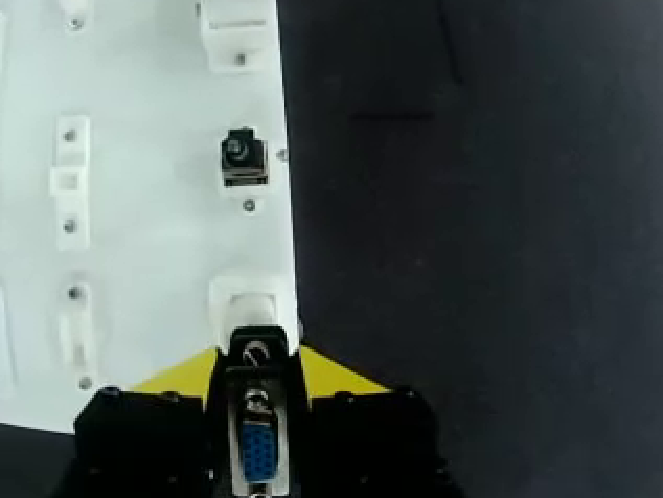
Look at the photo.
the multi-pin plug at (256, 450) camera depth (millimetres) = 104
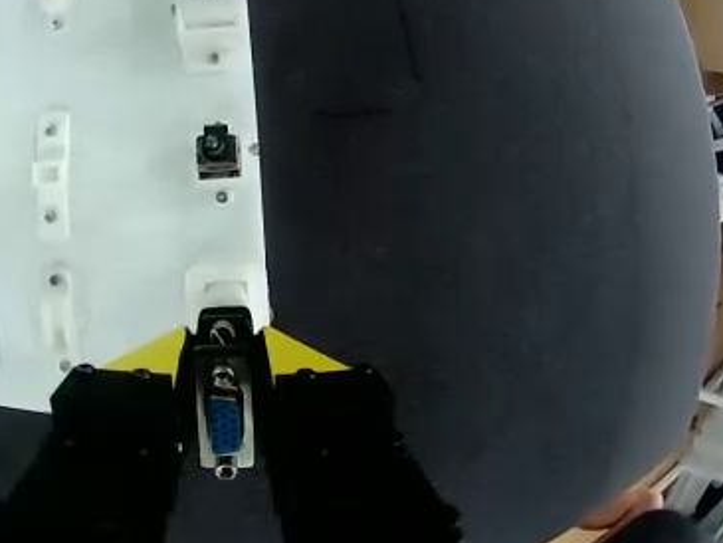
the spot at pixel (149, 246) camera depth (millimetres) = 163
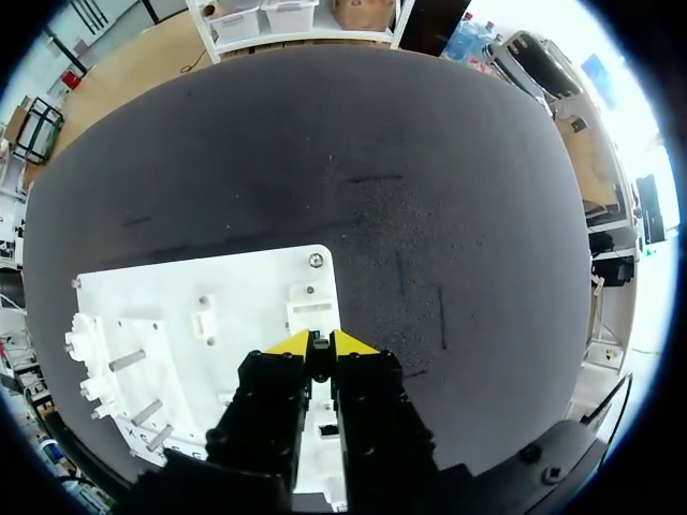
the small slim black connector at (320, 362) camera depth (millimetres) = 98
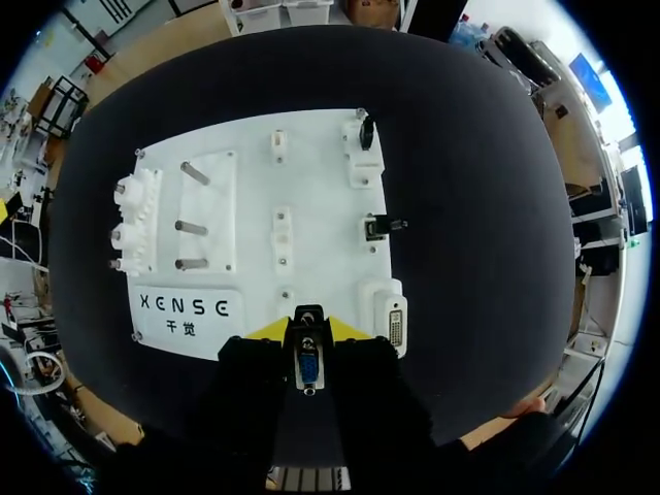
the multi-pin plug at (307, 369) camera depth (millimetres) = 96
